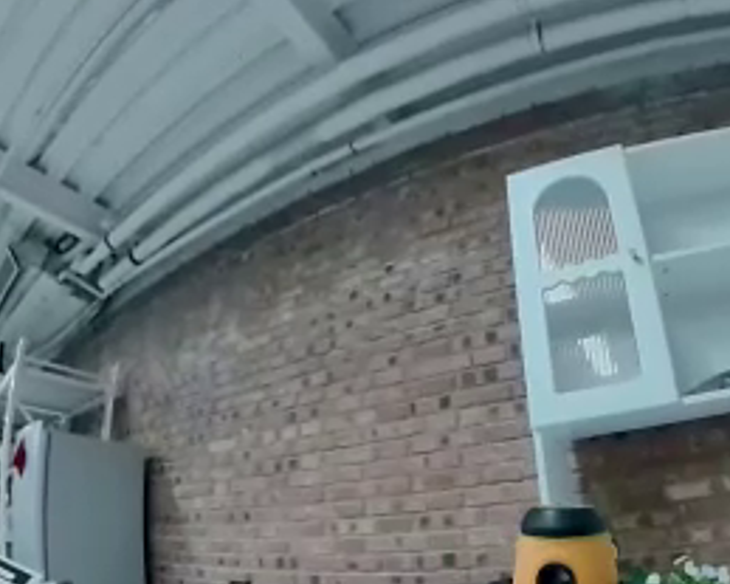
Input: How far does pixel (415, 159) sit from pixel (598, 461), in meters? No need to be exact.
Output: 1.41m
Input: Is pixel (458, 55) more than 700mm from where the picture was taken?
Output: yep
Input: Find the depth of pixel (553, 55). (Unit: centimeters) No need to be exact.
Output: 138cm
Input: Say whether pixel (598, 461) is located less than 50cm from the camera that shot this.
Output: nope
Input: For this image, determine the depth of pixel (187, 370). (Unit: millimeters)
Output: 2288mm
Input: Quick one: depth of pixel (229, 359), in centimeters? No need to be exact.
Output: 207cm
